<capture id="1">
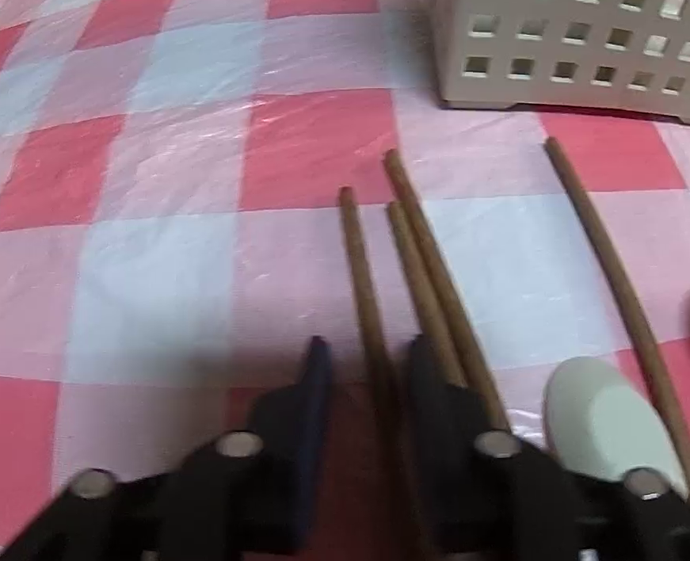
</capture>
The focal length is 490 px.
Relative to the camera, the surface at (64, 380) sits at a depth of 13 cm.
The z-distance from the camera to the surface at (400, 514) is 11 cm.
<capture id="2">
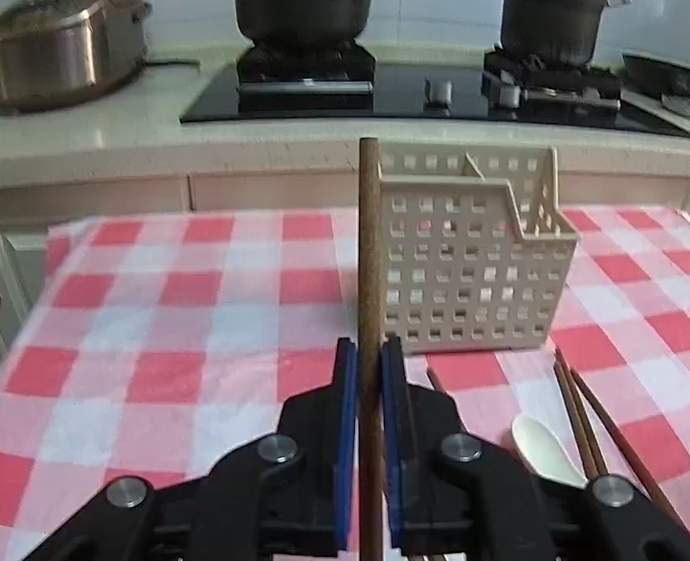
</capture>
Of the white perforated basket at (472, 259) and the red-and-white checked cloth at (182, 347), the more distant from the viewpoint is the red-and-white checked cloth.
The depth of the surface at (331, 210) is 58 cm.
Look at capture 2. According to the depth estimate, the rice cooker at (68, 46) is 62 cm from the camera.
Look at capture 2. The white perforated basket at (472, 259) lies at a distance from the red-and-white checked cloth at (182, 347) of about 23 cm.
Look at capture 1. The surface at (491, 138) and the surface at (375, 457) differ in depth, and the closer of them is the surface at (375, 457).
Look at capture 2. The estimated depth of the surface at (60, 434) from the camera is 29 cm.
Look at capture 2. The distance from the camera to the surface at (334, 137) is 52 cm.
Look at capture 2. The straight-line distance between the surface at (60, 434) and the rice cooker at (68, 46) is 62 cm.
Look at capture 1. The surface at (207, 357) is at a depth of 14 cm.
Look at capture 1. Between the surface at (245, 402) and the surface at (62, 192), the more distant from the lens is the surface at (62, 192).
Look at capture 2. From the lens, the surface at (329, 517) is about 7 cm away.
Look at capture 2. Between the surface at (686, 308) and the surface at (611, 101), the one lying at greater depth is the surface at (611, 101).
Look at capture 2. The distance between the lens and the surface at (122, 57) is 74 cm.
